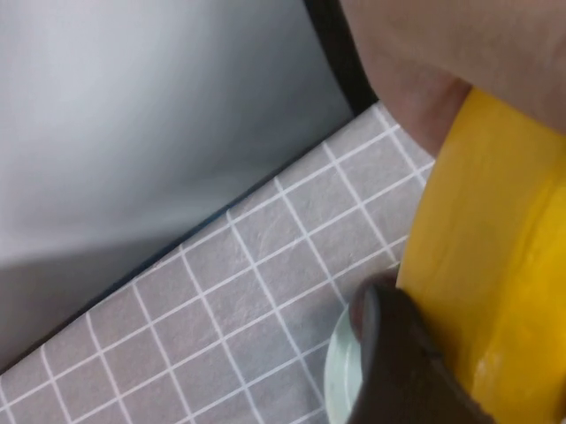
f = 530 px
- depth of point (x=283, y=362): 16.2 inches.
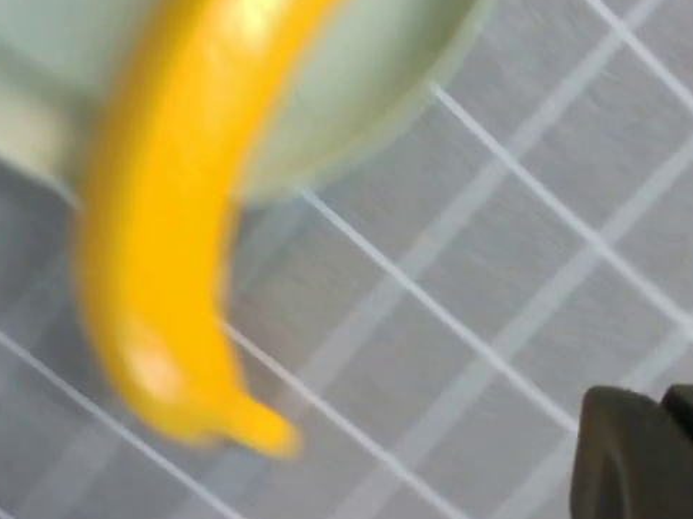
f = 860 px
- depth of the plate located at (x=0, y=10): 10.0 inches.
